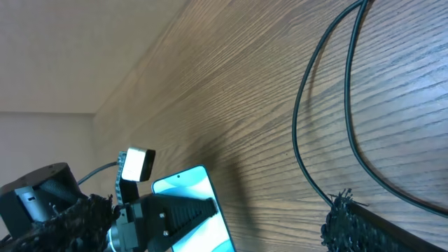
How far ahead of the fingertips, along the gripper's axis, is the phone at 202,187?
6.2 in

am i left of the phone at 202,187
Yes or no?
no

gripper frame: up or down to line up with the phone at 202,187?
down

